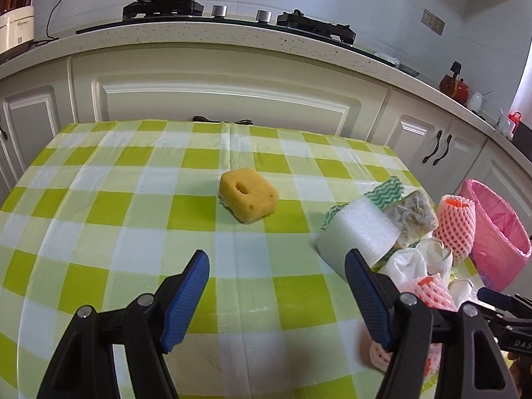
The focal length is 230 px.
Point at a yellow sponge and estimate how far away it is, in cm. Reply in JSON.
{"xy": [245, 192], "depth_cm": 27.4}
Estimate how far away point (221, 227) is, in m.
0.261
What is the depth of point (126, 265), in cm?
19.3
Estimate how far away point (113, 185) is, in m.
0.265
